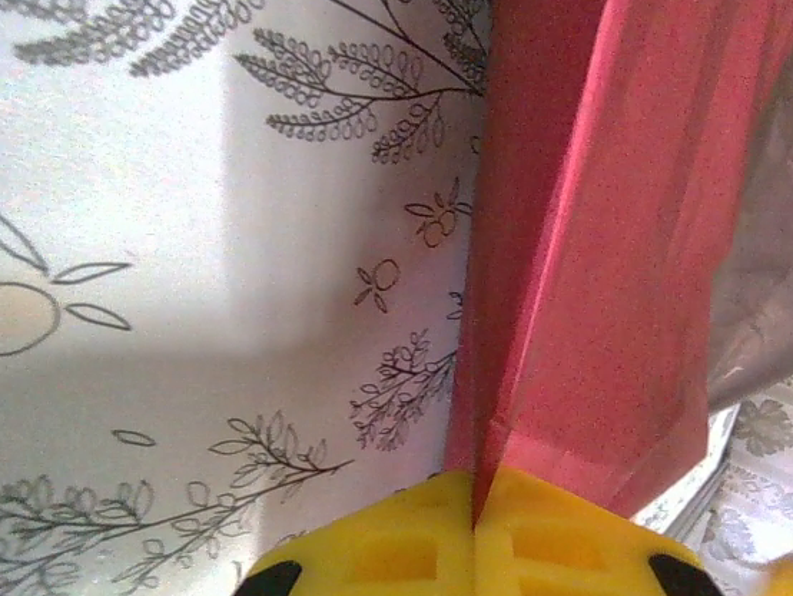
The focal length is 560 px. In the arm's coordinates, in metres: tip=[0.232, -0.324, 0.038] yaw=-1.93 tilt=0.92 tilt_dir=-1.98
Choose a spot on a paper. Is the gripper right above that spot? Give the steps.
Paper: pixel (616, 234)
Spot straight below the gripper: (374, 437)
Error right in the image ≈ 0.084 m
Error up in the image ≈ 0.016 m
Image right, in the arm's axes = (cos(yaw), sin(yaw)) = (cos(-1.93), sin(-1.93)) = (-0.352, -0.936)
Image up, in the arm's axes = (-sin(yaw), cos(yaw)) = (0.936, -0.352)
Move = error right × image right + error up × image up = 0.084 × (-0.352, -0.936) + 0.016 × (0.936, -0.352) = (-0.015, -0.084) m
New position = tip + move = (0.232, -0.324) + (-0.015, -0.084) = (0.217, -0.408) m
Length of the move = √((-0.015)² + (-0.084)²) = 0.085 m
Lined up (within 0.02 m)? 0.085 ≥ 0.02, so no
